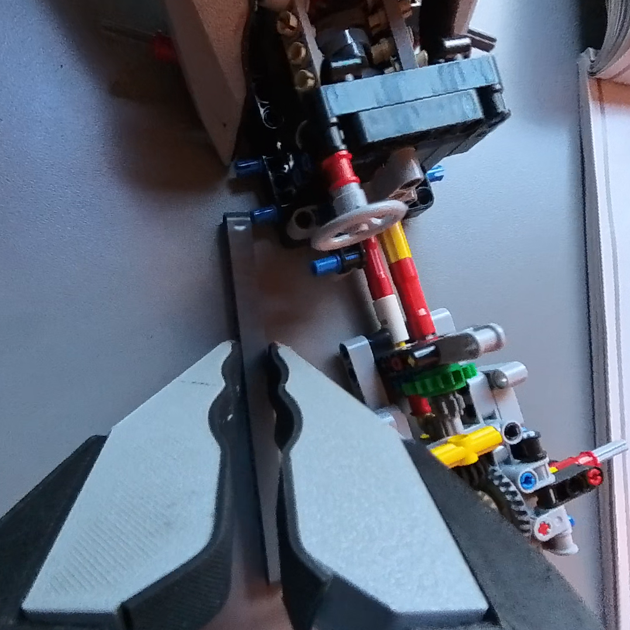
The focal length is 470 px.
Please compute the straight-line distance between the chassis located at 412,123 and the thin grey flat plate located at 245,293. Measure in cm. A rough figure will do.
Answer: 7
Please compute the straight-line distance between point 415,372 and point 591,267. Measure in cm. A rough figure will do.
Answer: 11
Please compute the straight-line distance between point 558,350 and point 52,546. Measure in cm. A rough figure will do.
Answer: 19
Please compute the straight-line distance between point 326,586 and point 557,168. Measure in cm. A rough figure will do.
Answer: 20
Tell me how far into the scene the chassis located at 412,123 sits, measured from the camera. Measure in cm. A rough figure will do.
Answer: 13
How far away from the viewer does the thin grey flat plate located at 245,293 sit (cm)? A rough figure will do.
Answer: 15
